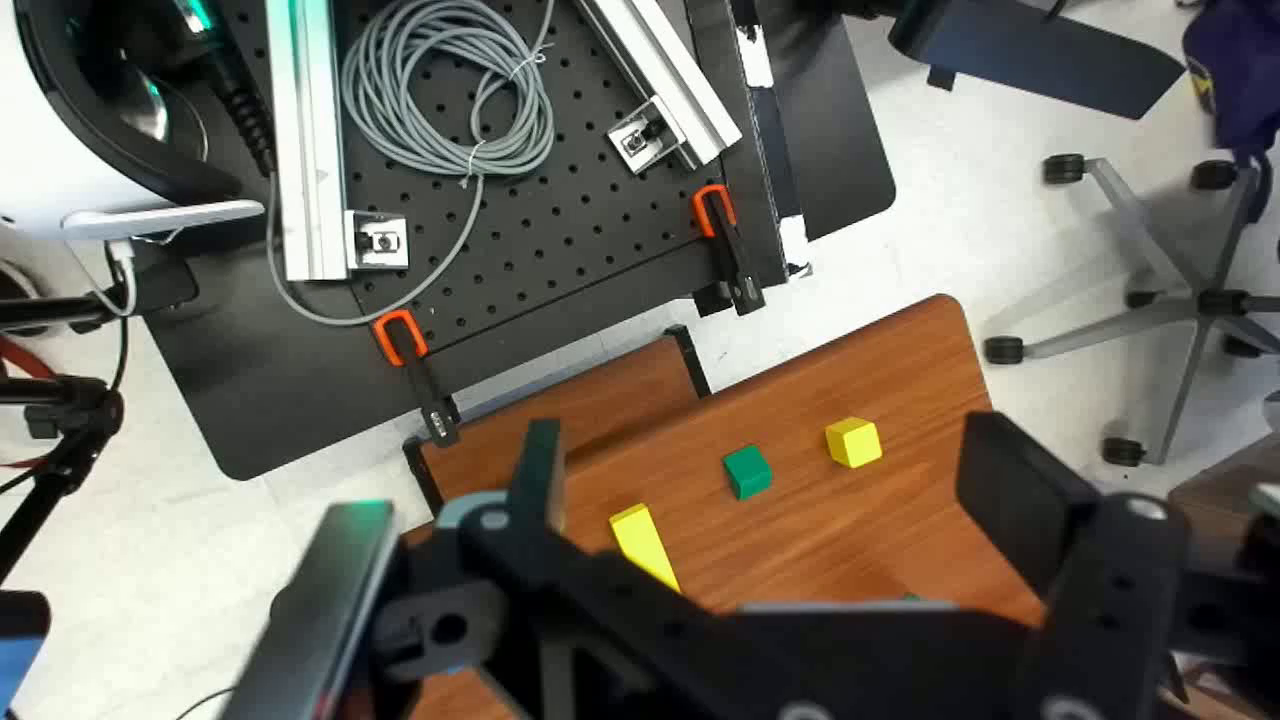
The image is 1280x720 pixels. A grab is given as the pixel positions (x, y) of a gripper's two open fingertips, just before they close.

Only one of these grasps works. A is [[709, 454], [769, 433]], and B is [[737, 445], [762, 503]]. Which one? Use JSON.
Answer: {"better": "B", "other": "misses"}

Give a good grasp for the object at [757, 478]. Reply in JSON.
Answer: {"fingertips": [[720, 487], [778, 465]]}

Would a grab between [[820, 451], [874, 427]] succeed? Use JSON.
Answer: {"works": true}

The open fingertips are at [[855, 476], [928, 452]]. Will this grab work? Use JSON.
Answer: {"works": false, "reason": "misses"}

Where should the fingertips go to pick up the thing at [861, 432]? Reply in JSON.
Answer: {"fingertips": [[840, 397], [855, 480]]}

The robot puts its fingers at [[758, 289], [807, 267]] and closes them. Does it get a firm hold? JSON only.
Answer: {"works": false, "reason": "finger_hits_object"}

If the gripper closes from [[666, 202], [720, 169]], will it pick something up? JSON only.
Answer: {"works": false, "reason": "slips"}

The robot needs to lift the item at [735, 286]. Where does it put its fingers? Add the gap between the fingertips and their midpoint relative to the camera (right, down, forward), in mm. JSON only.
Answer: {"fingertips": [[700, 259], [753, 238]], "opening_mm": 45, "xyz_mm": [65, -86, 556]}

